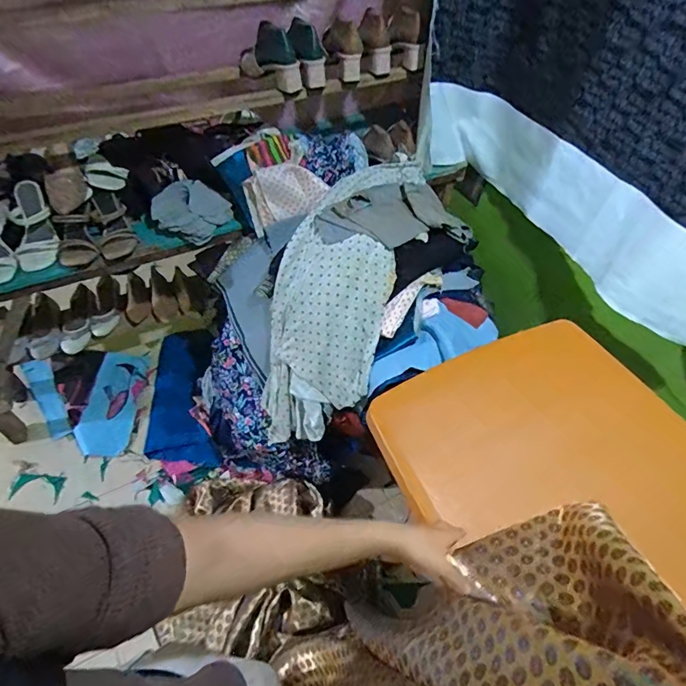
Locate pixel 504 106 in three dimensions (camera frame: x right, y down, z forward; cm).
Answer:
(41.9, -61.2, 110.6)

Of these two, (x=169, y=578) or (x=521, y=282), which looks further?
(x=521, y=282)

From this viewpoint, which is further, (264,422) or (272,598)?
(264,422)

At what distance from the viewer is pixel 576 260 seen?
3.593ft

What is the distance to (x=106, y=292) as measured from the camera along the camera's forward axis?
4.707ft

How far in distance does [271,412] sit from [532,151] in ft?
3.121

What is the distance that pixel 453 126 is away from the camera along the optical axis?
3.919ft

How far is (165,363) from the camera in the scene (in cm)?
151.9

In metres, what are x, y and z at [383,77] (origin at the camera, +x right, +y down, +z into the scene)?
(0.103, -0.674, 1.086)

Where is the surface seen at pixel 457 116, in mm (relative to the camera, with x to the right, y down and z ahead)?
(312, -617, 1168)

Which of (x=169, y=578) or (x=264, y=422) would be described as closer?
(x=169, y=578)

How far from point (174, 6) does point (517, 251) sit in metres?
1.151

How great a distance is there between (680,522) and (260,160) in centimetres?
110.3

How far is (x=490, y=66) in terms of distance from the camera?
1.136 metres

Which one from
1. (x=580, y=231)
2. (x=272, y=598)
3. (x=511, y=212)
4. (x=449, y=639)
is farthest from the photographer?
(x=511, y=212)

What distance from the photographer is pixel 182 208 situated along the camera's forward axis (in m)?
1.044

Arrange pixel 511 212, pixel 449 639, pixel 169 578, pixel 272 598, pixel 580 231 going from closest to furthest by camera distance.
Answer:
pixel 169 578 → pixel 449 639 → pixel 272 598 → pixel 580 231 → pixel 511 212

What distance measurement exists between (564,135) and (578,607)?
3.209 feet

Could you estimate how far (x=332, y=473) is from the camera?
50.15 inches

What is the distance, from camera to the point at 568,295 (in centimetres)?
122.3

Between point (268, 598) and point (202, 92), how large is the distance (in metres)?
1.277

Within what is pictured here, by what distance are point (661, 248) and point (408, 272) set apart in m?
0.514

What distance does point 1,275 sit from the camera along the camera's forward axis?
95.5cm
